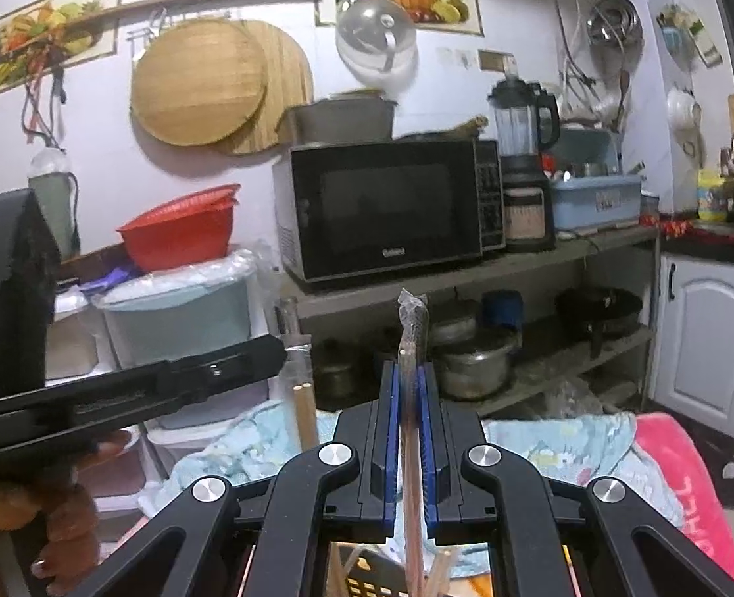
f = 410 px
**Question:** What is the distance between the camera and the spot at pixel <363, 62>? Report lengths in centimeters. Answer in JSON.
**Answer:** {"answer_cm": 104.0}

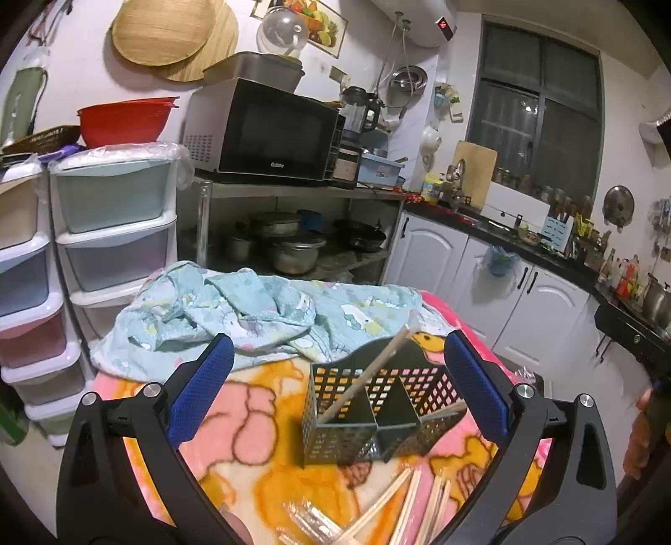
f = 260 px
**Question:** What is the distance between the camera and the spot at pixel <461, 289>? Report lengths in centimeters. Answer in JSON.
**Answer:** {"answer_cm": 136.4}

